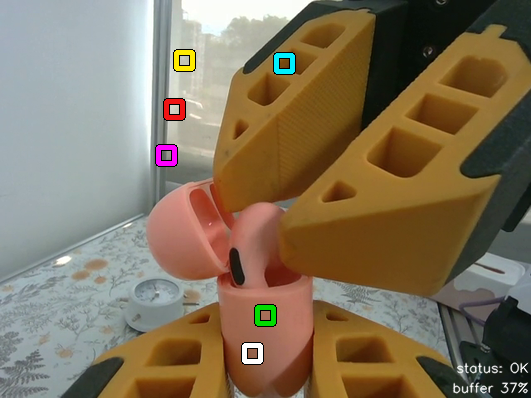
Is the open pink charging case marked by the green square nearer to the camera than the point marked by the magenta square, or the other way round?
The open pink charging case marked by the green square.
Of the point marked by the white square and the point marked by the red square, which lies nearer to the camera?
The point marked by the white square.
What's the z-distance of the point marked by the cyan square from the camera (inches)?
About 3.7 inches.
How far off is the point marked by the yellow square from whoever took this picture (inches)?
About 33.3 inches.
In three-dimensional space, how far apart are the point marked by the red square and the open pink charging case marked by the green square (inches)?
About 35.4 inches.
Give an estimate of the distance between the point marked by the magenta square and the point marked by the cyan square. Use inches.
About 33.3 inches.
